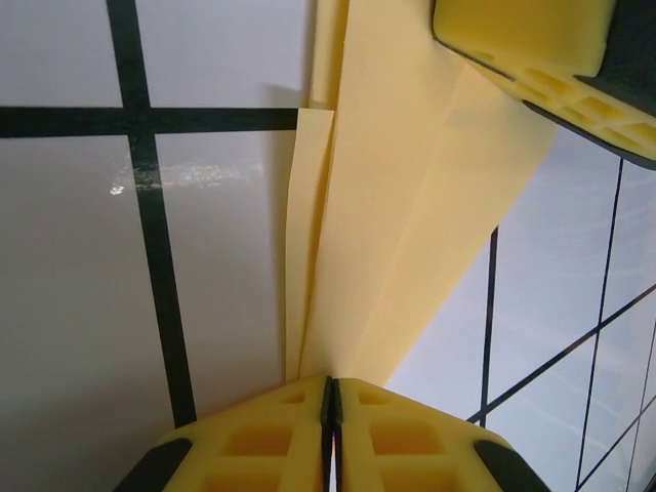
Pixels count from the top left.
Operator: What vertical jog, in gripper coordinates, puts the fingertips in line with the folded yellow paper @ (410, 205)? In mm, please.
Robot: 37 mm up
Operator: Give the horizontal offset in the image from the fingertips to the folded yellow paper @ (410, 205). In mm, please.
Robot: 19 mm to the right
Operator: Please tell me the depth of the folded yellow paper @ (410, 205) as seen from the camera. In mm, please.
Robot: approx. 100 mm
